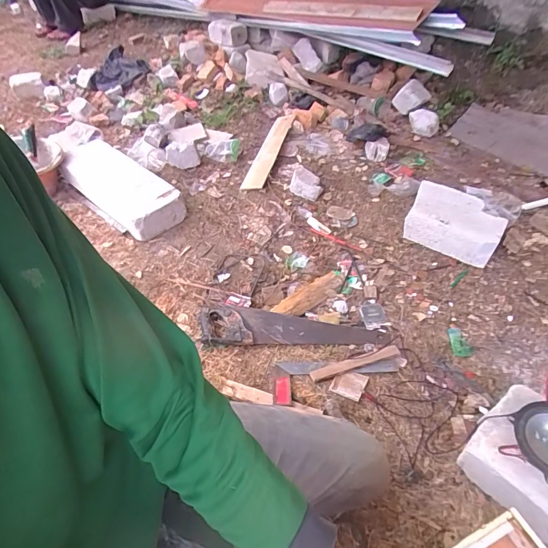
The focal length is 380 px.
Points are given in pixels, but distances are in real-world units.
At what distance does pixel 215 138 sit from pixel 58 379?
155.1 cm

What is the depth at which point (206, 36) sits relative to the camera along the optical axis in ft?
6.91

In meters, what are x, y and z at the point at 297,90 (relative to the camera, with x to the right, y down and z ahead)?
(0.110, -0.872, 1.808)

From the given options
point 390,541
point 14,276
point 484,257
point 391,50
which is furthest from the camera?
point 391,50

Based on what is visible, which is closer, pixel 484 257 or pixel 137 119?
pixel 484 257

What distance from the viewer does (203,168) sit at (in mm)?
1542

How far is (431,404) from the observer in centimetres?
85.0

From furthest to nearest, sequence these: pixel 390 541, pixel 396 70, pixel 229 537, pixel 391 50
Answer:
pixel 396 70 > pixel 391 50 > pixel 390 541 > pixel 229 537

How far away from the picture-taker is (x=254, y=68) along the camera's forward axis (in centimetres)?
189.6

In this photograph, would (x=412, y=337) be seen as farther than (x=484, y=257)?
No

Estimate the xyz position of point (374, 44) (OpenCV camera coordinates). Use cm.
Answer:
(41.9, -96.3, 159.1)

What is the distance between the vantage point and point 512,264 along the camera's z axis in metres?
1.13

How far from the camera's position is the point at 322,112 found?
168.3cm

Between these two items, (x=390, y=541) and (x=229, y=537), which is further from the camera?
(x=390, y=541)

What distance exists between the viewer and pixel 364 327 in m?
1.02

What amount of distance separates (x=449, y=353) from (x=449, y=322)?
0.10 meters

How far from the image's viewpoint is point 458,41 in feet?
5.24

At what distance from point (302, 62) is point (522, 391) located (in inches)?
67.41

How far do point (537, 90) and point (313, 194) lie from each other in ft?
3.28

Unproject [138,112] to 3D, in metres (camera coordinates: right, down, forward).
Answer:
(-0.642, -0.764, 1.796)

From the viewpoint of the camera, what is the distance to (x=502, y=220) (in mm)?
1098

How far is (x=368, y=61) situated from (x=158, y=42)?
129.4 cm

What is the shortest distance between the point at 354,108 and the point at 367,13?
1.151 ft
